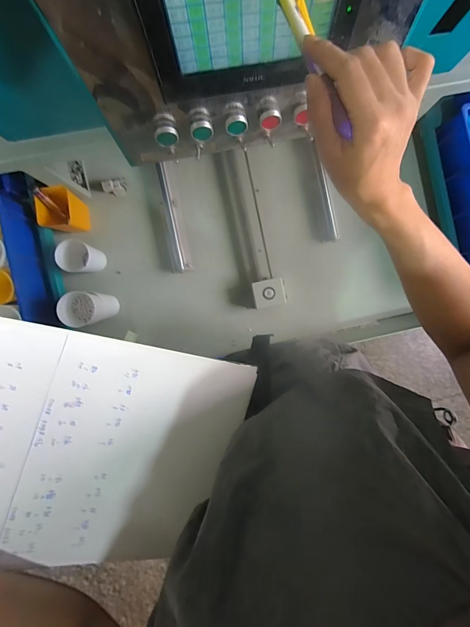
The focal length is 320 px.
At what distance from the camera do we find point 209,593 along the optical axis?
0.20 metres

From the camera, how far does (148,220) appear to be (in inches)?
29.18

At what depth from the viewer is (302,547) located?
7.86 inches

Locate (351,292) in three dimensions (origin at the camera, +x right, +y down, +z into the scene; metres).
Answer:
(0.275, -0.053, 0.725)

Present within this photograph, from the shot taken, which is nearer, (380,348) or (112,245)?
(112,245)

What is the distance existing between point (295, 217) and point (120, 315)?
0.46 m

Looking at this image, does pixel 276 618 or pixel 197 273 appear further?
pixel 197 273

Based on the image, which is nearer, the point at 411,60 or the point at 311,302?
the point at 411,60

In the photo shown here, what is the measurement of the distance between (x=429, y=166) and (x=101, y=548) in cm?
85.9

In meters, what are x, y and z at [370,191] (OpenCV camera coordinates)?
(0.117, -0.106, 0.259)

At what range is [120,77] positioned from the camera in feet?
2.24

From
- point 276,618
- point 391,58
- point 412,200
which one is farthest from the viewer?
point 412,200

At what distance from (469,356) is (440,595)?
223 millimetres

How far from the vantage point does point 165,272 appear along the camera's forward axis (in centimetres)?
75.6

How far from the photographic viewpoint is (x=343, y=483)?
0.688 feet

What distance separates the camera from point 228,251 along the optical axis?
29.26 inches

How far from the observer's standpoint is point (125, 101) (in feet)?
2.34

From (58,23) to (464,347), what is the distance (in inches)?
32.39

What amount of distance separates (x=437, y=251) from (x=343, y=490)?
225 millimetres

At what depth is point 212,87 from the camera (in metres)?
0.34

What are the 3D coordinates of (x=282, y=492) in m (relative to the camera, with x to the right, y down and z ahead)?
(0.035, 0.126, 0.236)

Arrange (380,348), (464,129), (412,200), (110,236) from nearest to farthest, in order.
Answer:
(412,200) < (464,129) < (110,236) < (380,348)

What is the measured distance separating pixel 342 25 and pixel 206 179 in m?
0.48
